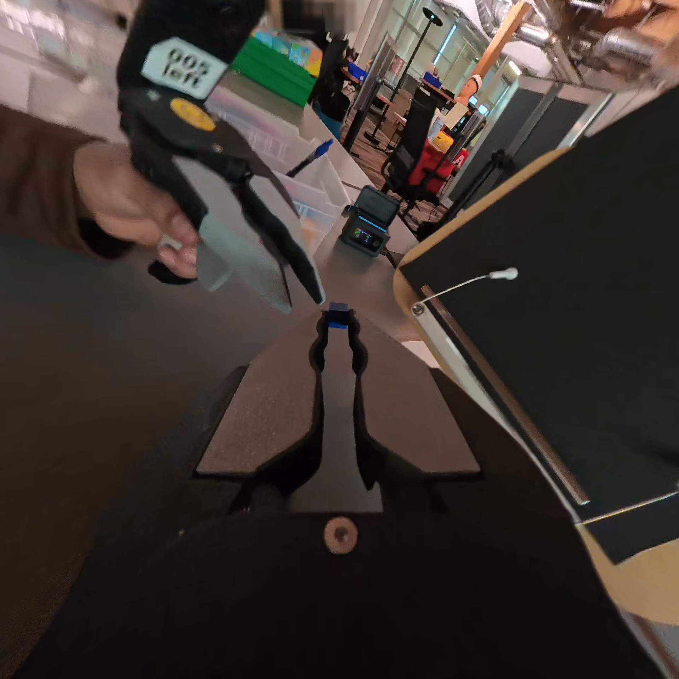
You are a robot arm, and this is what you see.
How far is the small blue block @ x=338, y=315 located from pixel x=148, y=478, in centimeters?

Just about 9.7 centimeters.

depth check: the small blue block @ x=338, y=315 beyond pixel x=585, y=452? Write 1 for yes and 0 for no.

0

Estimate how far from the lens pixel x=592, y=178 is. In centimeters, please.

Close to 26.2 centimeters.

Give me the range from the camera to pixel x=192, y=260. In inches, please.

I'd estimate 8.3 inches.

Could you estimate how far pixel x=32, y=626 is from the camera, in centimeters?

Somewhere near 12.4 centimeters.

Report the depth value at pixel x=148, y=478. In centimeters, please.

6.2 centimeters, roughly.

